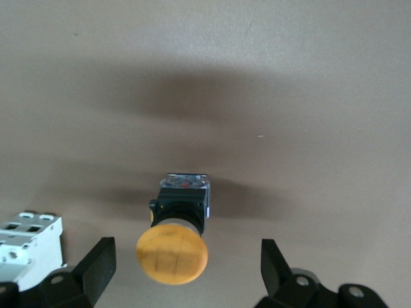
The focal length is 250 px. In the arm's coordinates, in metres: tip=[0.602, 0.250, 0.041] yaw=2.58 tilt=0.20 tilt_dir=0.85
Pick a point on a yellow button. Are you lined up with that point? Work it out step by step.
Yellow button: pixel (172, 253)
Where the gripper would land: (190, 245)
Gap right in the image ~ -0.007 m
Gap up in the image ~ 0.018 m (measured parallel to the ground, though from here the point appears below the landing spot)
Image right, in the arm's axes = (cos(yaw), sin(yaw)) = (cos(2.58), sin(2.58)) = (-0.846, 0.533)
Image up, in the arm's axes = (-sin(yaw), cos(yaw)) = (-0.533, -0.846)
Move = gap right * image right + gap up * image up = -0.007 * (-0.846, 0.533) + 0.018 * (-0.533, -0.846) = (-0.004, -0.019) m
New position = tip + move = (0.602, 0.250) + (-0.004, -0.019) = (0.598, 0.231) m
Distance to move = sqrt((-0.004)**2 + (-0.019)**2) = 0.019 m
Lined up (within 0.02 m)? 0.019 < 0.02, so yes
